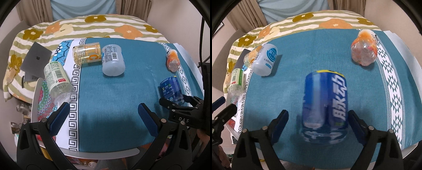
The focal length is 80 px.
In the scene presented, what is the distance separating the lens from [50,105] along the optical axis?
0.177 meters

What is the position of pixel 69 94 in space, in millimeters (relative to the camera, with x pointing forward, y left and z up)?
(180, 83, -31)

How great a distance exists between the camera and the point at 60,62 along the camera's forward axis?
0.252m

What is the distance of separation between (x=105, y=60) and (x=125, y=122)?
157mm

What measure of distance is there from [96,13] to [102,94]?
4.743 feet

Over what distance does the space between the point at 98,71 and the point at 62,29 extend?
829 millimetres

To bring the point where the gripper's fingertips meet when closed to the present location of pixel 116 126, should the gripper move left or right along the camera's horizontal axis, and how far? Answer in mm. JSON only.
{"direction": "right", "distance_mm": 30}

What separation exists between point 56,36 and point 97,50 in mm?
755

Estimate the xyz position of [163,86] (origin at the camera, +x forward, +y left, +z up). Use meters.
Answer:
(0.186, -0.169, -0.013)

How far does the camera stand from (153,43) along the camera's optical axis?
31.5 centimetres

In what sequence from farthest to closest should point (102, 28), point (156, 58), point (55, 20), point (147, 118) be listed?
point (55, 20), point (102, 28), point (156, 58), point (147, 118)

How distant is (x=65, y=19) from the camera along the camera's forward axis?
0.761 metres

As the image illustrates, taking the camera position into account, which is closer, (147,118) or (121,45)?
(147,118)

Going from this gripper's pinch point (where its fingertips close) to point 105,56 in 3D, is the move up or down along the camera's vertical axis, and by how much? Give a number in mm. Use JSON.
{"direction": "up", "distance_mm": 98}

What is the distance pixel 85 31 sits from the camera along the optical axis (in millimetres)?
639

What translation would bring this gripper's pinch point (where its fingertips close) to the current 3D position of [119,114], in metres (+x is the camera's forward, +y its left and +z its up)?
(0.051, -0.036, -0.044)

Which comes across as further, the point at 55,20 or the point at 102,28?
the point at 55,20

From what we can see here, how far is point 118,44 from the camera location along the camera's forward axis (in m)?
0.294

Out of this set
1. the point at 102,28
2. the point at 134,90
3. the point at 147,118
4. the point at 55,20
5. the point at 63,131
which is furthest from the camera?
the point at 55,20

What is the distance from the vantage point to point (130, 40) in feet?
1.019

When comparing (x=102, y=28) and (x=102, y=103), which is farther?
(x=102, y=28)

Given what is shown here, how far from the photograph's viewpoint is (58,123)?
0.072 m

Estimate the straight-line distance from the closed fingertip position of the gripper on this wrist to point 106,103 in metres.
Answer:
0.067

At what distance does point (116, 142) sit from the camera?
0.147 metres

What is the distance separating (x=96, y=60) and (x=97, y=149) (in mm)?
233

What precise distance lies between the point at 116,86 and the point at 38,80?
232 mm

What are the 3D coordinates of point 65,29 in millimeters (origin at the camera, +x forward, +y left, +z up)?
(673, 424, 573)
